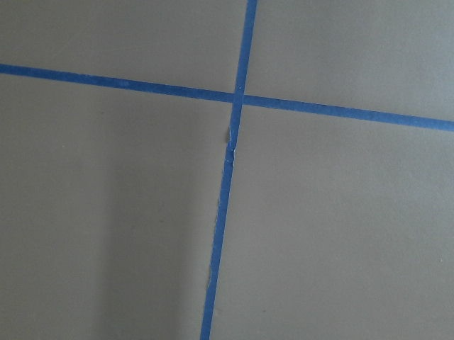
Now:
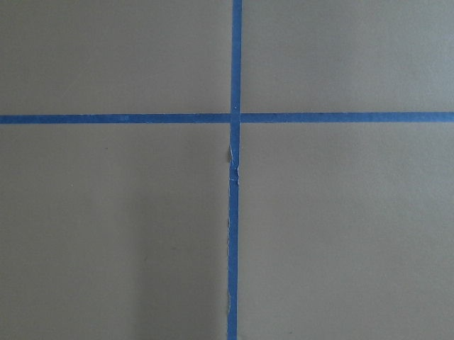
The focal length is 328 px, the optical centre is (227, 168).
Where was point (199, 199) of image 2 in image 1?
[192, 175]
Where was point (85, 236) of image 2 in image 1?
[73, 199]
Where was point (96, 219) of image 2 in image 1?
[85, 183]
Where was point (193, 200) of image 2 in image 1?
[186, 176]
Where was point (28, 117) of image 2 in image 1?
[21, 68]
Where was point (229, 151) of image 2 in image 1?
[228, 131]
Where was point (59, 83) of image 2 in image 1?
[57, 37]
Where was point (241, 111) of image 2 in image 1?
[245, 93]
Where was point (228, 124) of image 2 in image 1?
[230, 104]
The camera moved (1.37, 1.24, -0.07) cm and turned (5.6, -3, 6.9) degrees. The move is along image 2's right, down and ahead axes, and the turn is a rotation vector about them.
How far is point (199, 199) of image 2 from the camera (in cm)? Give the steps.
Same point in image 1: (192, 175)
Lens distortion: small
Corrected for the turn = (192, 175) rotated by (-5.6, 3, -6.9) degrees = (212, 210)
Disparity in x = 212 - 199 = 13 px
Pixels from centre = 212 - 227 = -15 px
Depth = (focal length * move right - pixels from centre * move ahead) / disparity = (328 * 1.37 - (-15) * (-0.07)) / 13 = (449.36 - 1.05) / 13 = 448.31 / 13 = 34.5 cm
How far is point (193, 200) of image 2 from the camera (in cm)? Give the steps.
Same point in image 1: (186, 176)
Lens distortion: small
Corrected for the turn = (186, 176) rotated by (-5.6, 3, -6.9) degrees = (206, 212)
Disparity in x = 206 - 193 = 13 px
Pixels from centre = 206 - 227 = -21 px
Depth = (focal length * move right - pixels from centre * move ahead) / disparity = (328 * 1.37 - (-21) * (-0.07)) / 13 = (449.36 - 1.47) / 13 = 447.89 / 13 = 34.5 cm
